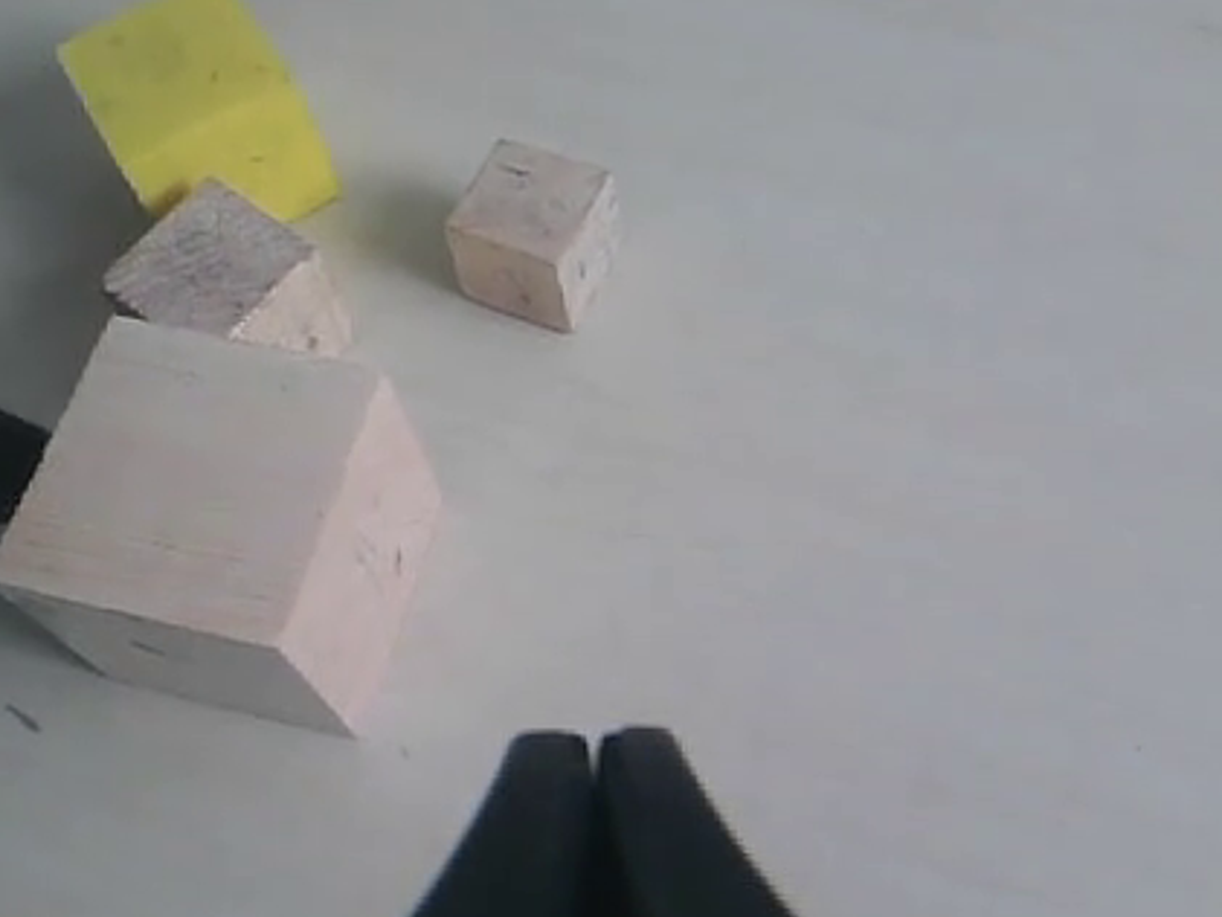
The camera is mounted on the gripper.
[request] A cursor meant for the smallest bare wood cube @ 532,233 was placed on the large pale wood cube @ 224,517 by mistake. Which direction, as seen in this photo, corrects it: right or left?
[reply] right
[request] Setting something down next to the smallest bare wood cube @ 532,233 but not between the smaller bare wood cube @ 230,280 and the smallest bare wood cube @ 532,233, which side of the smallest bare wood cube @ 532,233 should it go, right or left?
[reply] right
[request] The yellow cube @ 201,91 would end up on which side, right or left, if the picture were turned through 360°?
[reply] left
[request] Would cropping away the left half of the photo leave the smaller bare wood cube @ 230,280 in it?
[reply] no
